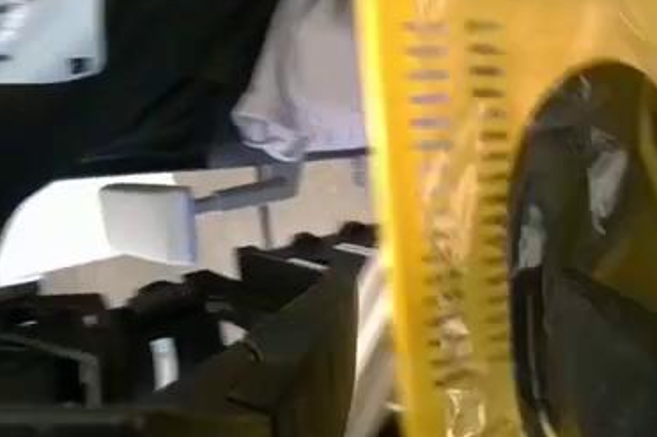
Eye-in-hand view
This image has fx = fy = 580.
(1) Still short of the round packet seen at 579,253 after the jaws advance 6.8 centimetres straight ahead? (yes/no)
Solution: No
(2) Left/right offset of the round packet seen at 579,253 with respect to the end effector?
Solution: Right: 3.4 centimetres
